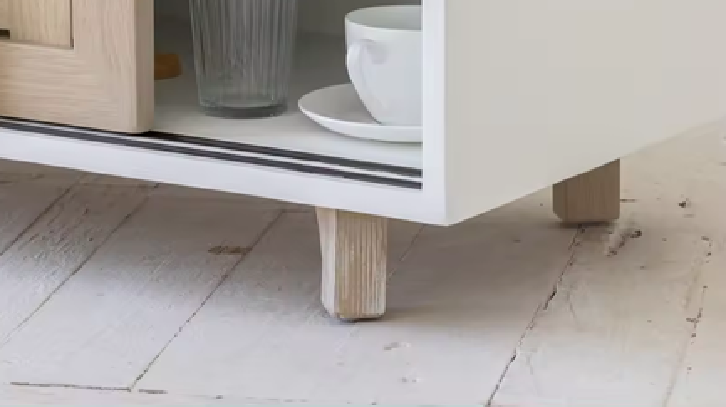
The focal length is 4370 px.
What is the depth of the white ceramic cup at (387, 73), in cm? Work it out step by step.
Endpoints: (386, 5), (389, 125)
Actual span ≈ 7.3 cm
Span in pixels = √((389 − 386)² + (125 − 5)²) = 120 px
Depth = focal length × actual span ÷ span in pixels = 4370 × 7.3 ÷ 120 = 265.8 cm
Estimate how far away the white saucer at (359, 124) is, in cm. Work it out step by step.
Endpoints: (319, 89), (416, 144)
Actual span ≈ 6.9 cm
Span in pixels = √((416 − 319)² + (144 − 89)²) = 112 px
Depth = focal length × actual span ÷ span in pixels = 4370 × 6.9 ÷ 112 = 269.2 cm
